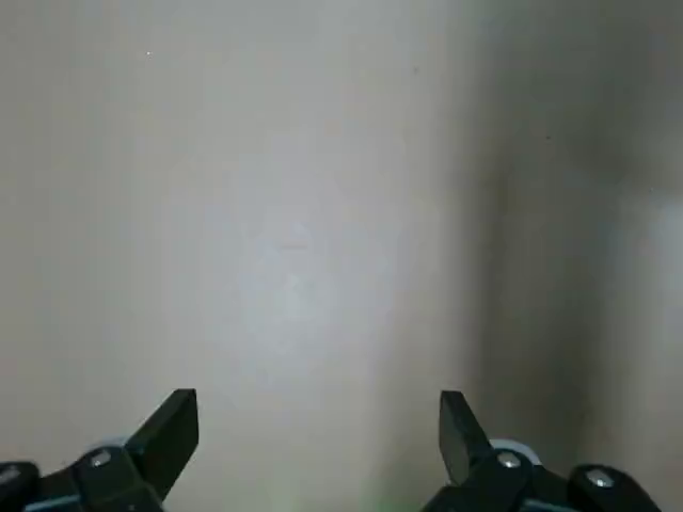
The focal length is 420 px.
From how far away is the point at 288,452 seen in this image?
2.183 feet

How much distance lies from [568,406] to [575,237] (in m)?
0.252

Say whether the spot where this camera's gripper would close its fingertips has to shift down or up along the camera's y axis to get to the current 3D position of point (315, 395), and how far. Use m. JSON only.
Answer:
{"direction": "down", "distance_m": 0.155}

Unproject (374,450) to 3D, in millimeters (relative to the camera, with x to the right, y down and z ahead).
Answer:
(48, 297, 649)

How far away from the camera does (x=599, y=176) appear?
53.3cm

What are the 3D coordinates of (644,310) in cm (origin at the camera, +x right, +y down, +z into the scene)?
(41.3, 6.7, 56.3)

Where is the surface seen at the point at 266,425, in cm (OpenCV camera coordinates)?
(-12.3, 26.1, 65.9)

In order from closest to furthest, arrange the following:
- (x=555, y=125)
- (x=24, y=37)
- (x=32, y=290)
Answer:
(x=555, y=125) → (x=24, y=37) → (x=32, y=290)

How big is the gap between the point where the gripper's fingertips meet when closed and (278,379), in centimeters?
51.0

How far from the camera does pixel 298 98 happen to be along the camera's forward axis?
550mm

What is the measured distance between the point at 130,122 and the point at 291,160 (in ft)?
0.775

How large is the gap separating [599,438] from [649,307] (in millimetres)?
209

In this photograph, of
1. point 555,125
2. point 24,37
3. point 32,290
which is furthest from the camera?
point 32,290

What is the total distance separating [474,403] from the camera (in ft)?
2.019

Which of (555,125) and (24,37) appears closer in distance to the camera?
(555,125)

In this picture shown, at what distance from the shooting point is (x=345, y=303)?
0.603 m

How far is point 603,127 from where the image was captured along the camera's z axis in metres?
0.520

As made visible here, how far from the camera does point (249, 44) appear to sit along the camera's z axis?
0.541 m

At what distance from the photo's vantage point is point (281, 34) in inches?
21.05

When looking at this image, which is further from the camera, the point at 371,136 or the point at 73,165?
the point at 73,165

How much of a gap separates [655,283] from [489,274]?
22.1 cm

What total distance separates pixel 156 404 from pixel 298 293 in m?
0.310

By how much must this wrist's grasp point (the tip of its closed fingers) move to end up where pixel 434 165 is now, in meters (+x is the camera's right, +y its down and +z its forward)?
(0.130, -0.179, 0.394)

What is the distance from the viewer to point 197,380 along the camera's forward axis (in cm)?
65.4

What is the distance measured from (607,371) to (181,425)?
0.635 metres

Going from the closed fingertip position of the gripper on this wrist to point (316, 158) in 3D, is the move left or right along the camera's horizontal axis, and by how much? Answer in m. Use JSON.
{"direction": "left", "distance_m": 0.028}
